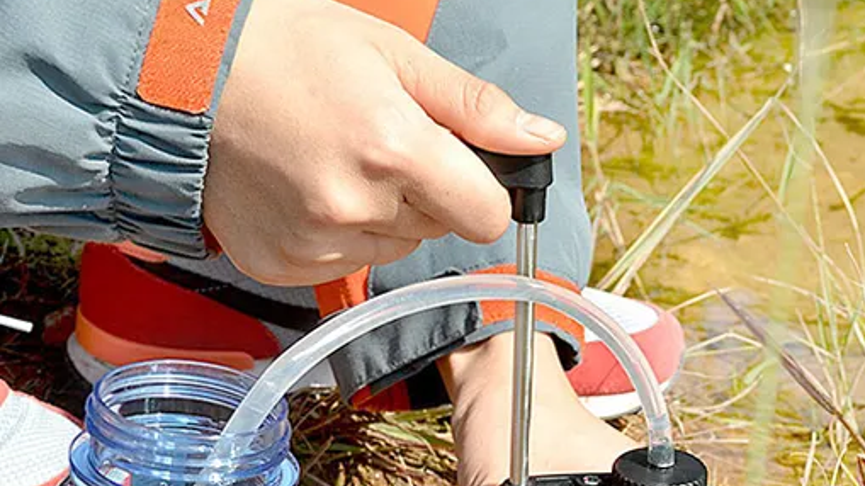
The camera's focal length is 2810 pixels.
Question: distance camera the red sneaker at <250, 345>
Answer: Roughly 126.8cm from the viewpoint.

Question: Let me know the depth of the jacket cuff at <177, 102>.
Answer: Roughly 97.1cm from the viewpoint.

